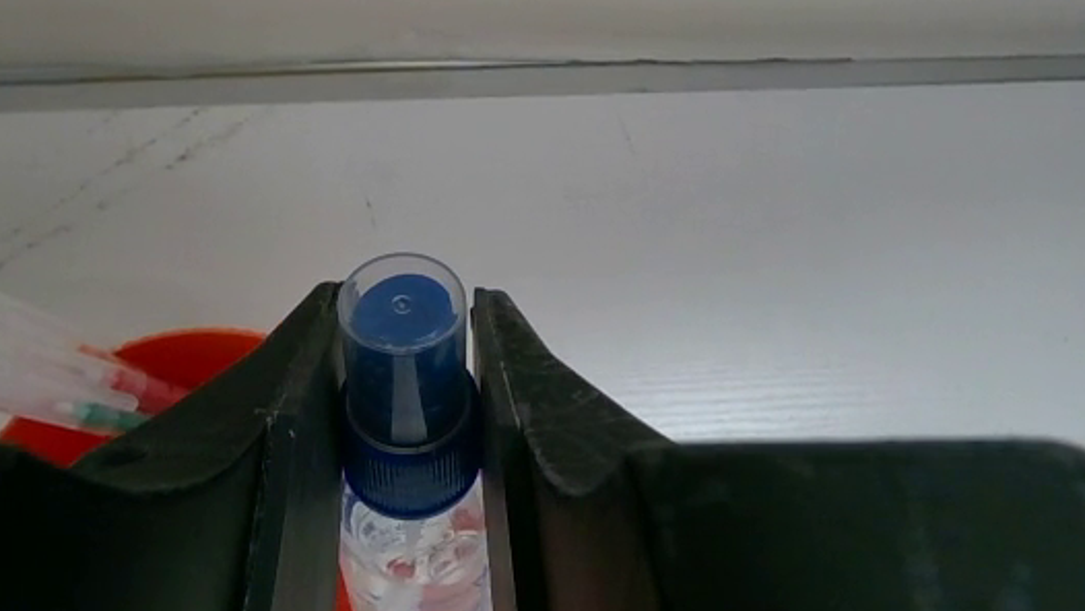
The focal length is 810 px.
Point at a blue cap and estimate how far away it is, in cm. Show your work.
Location: (409, 391)
Edge pixels: (407, 254), (414, 516)
Span in the image = sqrt((414 - 407)^2 + (516 - 254)^2) = 262 px
True span: about 4.0 cm
Depth = focal length * true span / span in the image = 810 * 4.0 / 262 = 12.4 cm
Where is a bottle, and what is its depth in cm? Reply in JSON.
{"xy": [413, 556], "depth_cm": 13.7}
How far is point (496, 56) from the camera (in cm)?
47.3
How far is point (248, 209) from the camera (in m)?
0.399
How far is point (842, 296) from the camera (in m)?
0.419
